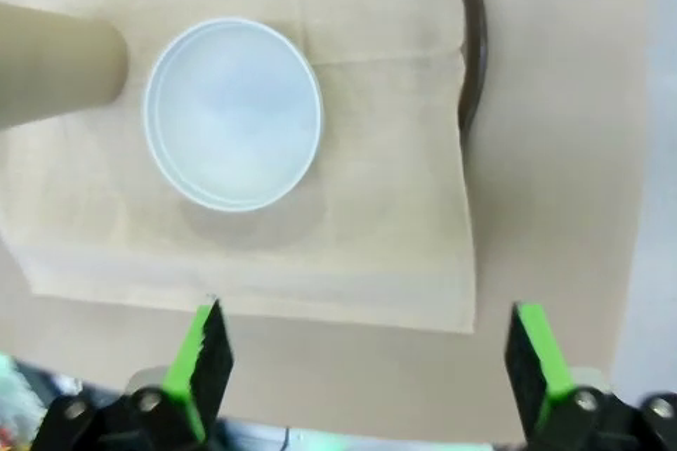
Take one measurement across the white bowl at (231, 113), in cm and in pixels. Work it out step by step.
Real span ≈ 11.4 cm
Edge pixels: (233, 18), (233, 211)
Apparent span = 211 − 18 = 193 px
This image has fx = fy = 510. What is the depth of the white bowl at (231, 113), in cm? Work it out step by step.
Depth = focal length × real span ÷ apparent span = 510 × 11.4 ÷ 193 = 30.1 cm
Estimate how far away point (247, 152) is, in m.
0.330
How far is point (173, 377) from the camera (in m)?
0.104
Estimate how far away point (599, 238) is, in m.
0.318
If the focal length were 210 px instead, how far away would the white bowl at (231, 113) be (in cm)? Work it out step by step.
Depth = focal length × real span ÷ apparent span = 210 × 11.4 ÷ 193 = 12.4 cm
